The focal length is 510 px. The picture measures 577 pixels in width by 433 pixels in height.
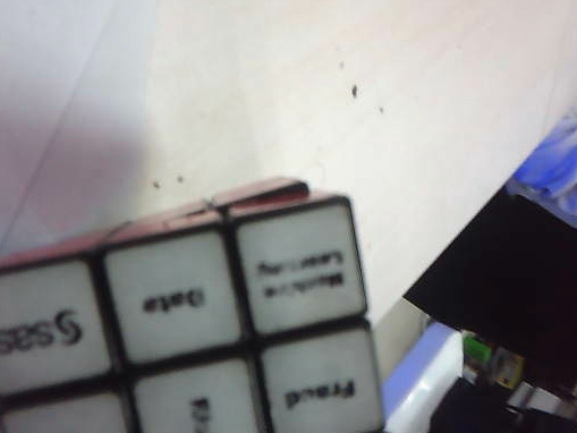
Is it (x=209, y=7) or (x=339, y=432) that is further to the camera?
(x=209, y=7)

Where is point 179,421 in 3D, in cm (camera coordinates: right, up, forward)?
(-1.6, -3.0, 7.4)

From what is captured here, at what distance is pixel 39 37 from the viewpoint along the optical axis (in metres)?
0.103

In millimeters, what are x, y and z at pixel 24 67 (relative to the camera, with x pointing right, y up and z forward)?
(-53, 30, 102)

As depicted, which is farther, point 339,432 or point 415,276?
point 415,276

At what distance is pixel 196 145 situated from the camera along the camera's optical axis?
0.145 m

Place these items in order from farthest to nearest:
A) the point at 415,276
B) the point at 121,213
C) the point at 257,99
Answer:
the point at 415,276, the point at 257,99, the point at 121,213

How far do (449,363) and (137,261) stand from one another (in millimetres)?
442

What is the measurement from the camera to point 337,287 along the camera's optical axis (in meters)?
0.076

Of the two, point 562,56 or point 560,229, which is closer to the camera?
point 562,56

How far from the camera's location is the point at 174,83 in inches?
5.19

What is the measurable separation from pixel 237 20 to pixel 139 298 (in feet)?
0.315

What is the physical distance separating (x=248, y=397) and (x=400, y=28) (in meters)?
0.171

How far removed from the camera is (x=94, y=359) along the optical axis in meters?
0.070

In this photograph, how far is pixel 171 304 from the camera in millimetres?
70

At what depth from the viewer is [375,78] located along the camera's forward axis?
204 millimetres

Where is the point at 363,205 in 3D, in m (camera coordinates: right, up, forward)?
(0.034, 0.005, 0.235)

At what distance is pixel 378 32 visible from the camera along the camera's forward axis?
0.636 feet

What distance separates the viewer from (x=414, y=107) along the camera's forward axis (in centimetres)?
23.7

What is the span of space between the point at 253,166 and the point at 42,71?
74mm

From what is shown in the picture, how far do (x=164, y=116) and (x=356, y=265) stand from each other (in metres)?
0.078

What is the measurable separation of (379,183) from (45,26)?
0.540 feet

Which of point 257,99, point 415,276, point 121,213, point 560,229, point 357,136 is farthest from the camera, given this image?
point 560,229
